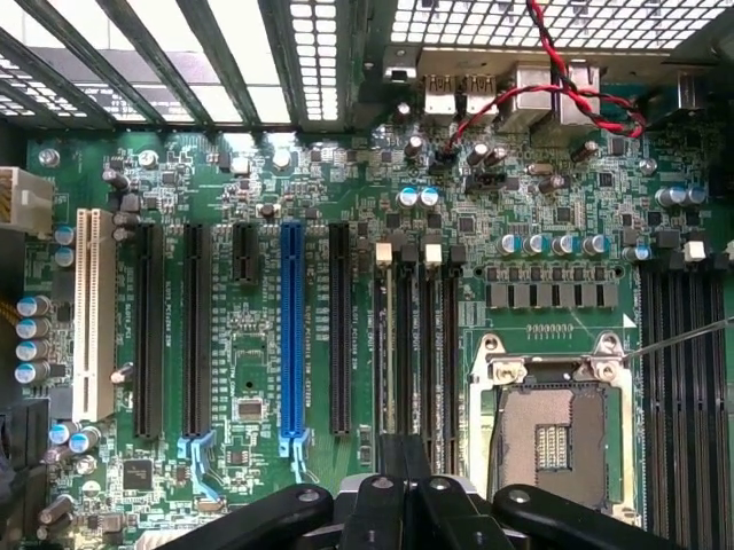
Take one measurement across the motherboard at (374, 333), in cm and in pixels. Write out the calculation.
True size ≈ 29.6 cm
Edge pixels: (21, 343), (698, 324)
Size in pixels = sqrt((698 - 21)^2 + (343 - 324)^2) = 677 px
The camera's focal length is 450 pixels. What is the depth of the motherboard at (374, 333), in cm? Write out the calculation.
Depth = focal length * true size / size in pixels = 450 * 29.6 / 677 = 19.7 cm
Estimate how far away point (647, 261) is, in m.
0.204
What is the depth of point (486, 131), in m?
0.208
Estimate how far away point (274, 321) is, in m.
0.200
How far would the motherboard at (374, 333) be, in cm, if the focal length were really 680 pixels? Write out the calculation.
Depth = focal length * true size / size in pixels = 680 * 29.6 / 677 = 29.7 cm
